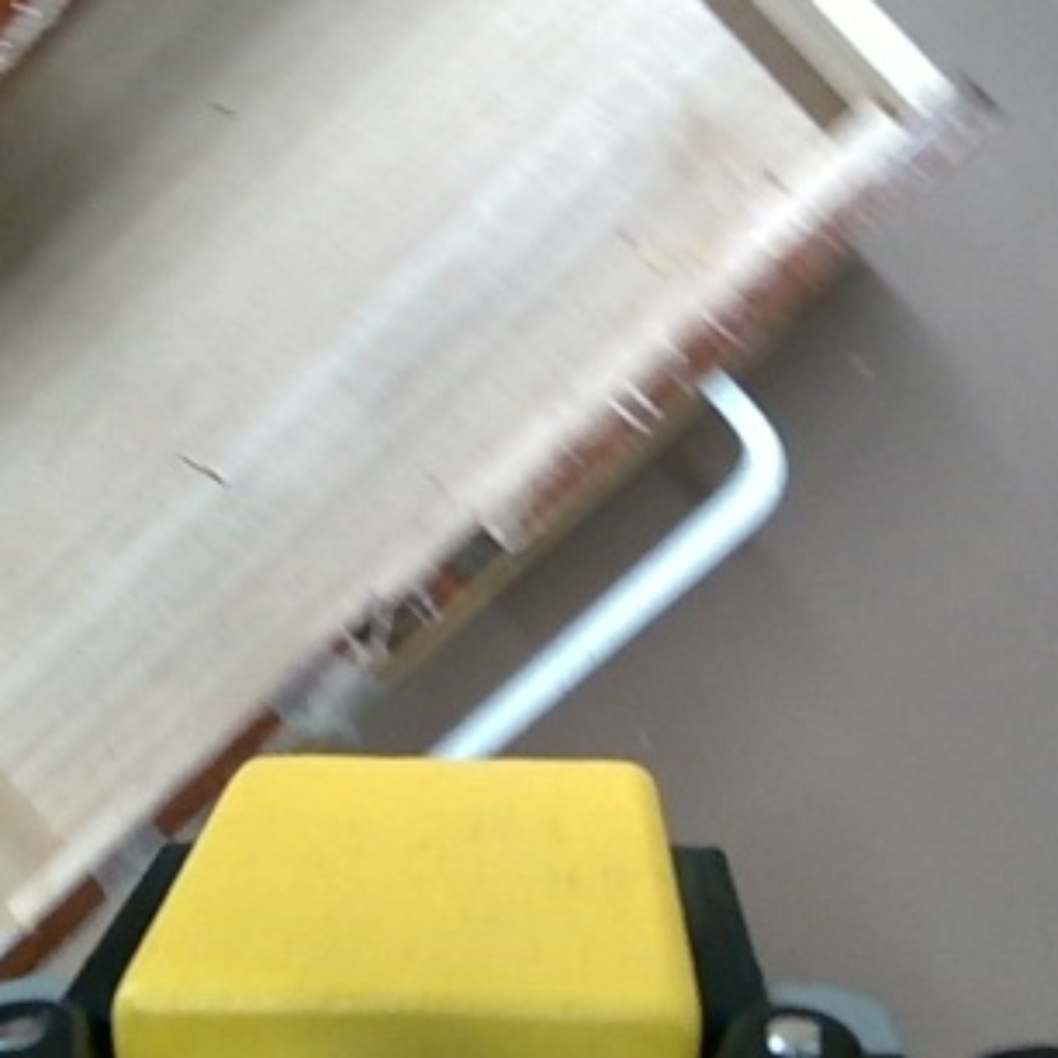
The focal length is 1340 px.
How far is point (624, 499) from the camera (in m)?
0.478
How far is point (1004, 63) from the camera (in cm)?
45.3
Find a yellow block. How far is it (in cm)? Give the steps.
Pixel: (409, 997)
Opposite edges: (115, 1007), (696, 1007)
Size in pixels = 696 - 115 = 581 px
Real size ≈ 4.7 cm
Distance from the camera = focal length × real size / size in pixels = 1340 × 4.7 / 581 = 10.8 cm
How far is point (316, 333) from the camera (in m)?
0.369
